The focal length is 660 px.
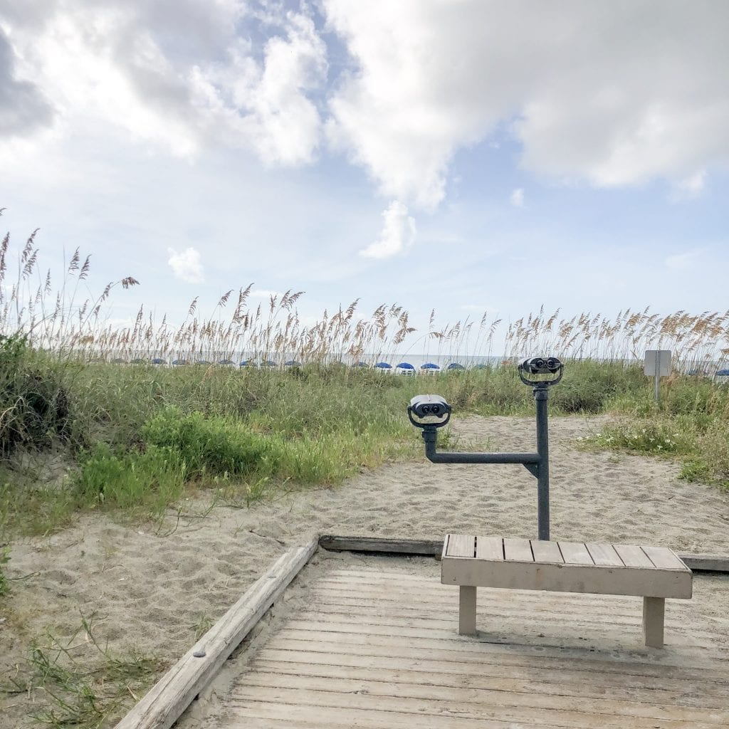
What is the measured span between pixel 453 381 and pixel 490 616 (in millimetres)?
9371

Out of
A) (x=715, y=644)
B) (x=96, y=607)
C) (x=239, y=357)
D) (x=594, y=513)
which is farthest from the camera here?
(x=239, y=357)

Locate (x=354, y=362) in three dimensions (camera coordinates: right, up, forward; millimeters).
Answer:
(-171, 41, 10945)

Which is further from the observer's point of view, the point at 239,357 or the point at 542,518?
the point at 239,357

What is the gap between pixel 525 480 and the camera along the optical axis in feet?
21.6

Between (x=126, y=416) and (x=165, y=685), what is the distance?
4445 mm

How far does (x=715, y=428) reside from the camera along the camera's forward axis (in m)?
7.53

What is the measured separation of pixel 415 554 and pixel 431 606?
0.93 metres

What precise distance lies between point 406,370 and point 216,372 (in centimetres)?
585

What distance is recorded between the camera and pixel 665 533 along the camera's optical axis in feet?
16.3

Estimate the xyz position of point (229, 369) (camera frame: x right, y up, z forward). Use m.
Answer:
(-1.89, -0.06, 9.26)

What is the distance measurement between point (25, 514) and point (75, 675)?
6.87ft

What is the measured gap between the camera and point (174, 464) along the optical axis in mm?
5441

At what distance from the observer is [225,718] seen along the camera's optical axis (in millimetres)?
2199

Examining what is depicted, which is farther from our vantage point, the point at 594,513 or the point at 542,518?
the point at 594,513

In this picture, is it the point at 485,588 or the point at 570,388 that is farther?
the point at 570,388

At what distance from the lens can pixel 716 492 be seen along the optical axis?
6129 mm

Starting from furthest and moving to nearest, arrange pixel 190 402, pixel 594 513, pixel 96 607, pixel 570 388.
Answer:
pixel 570 388, pixel 190 402, pixel 594 513, pixel 96 607

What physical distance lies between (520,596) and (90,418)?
4.21 metres

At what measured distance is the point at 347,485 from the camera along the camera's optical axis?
19.2 feet

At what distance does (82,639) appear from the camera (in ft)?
10.1

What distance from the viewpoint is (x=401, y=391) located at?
10906mm

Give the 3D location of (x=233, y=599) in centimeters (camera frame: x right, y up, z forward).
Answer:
(-71, -127, 356)
